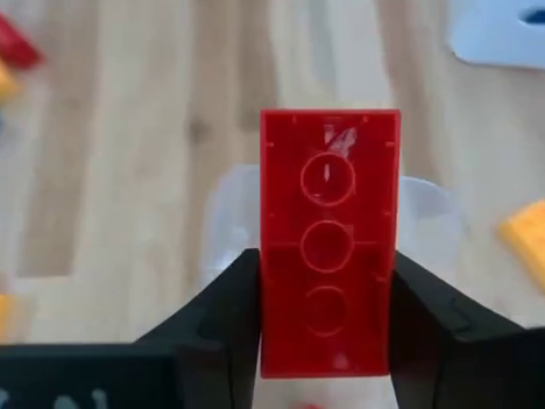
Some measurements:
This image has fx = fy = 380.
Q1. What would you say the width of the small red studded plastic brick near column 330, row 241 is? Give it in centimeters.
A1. I'd put it at 3.2 cm.

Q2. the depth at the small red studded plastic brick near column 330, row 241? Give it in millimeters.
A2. About 91 mm.

